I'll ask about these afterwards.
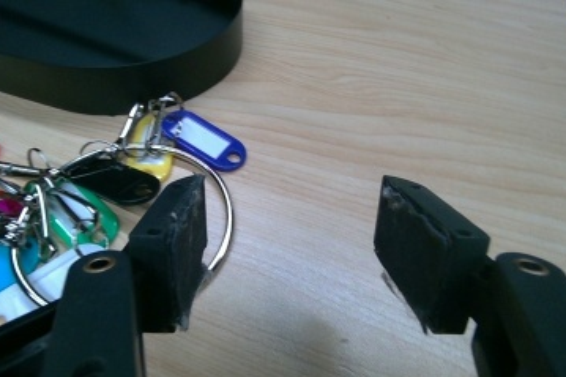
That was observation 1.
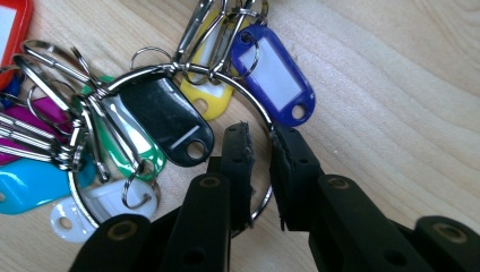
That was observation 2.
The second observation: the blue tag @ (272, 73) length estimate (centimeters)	4.7
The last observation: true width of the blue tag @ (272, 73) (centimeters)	2.1
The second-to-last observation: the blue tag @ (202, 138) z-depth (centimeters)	17.4
